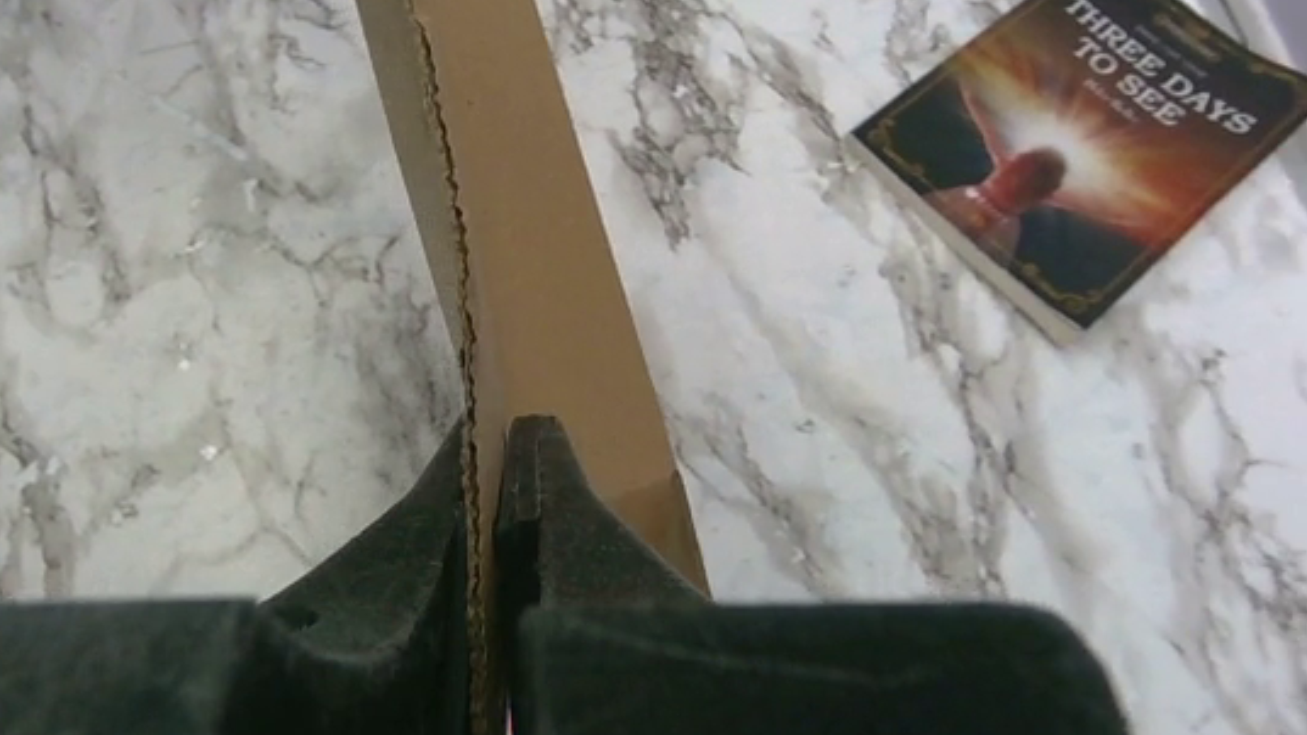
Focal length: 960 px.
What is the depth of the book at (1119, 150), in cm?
48.7
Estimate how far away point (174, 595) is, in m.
0.40
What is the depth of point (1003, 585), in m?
0.41
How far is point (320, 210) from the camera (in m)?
0.47
